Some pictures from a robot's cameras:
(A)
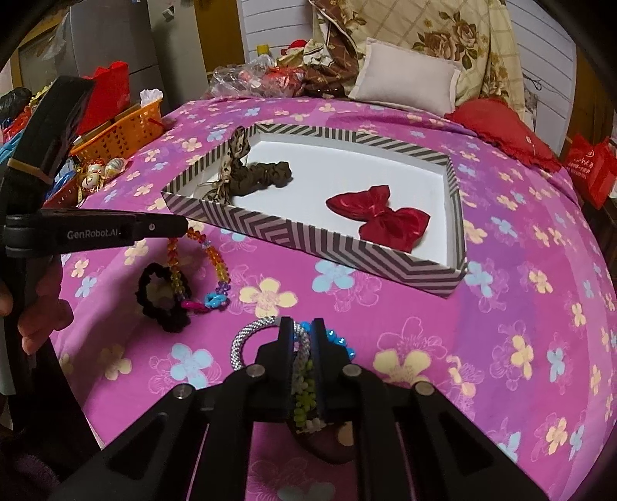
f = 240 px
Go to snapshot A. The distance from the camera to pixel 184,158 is 0.40 metres.
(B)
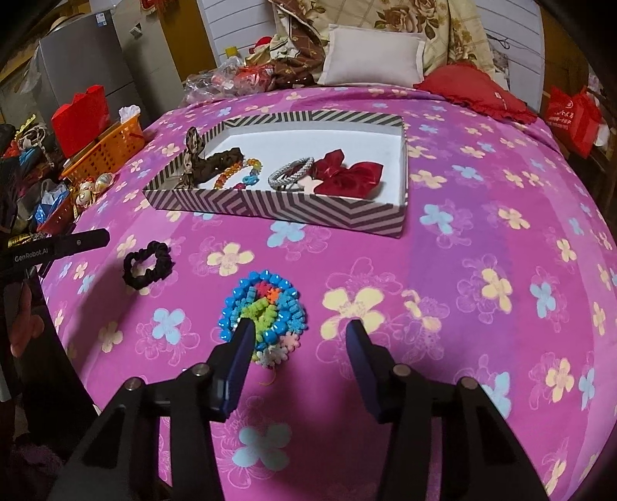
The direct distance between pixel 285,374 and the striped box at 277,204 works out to 0.14 metres.
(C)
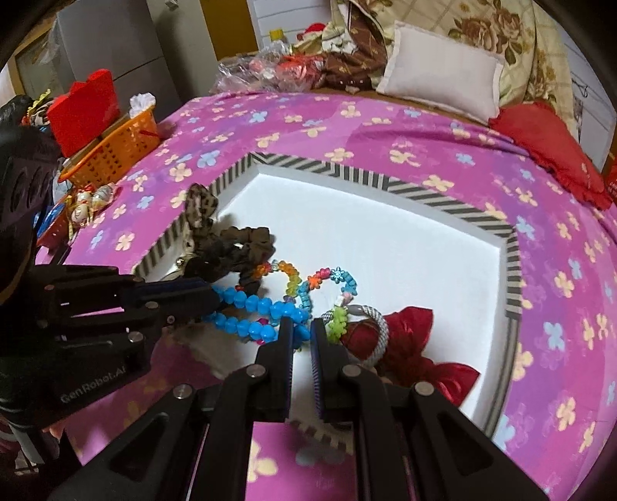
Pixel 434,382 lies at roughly 0.12 metres from the camera.
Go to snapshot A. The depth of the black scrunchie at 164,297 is 0.19 metres.
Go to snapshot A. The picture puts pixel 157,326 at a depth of 0.17 metres.
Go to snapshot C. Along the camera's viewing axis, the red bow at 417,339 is 0.14 metres out.
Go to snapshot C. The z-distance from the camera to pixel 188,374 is 0.17 metres.
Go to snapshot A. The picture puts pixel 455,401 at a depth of 0.12 metres.
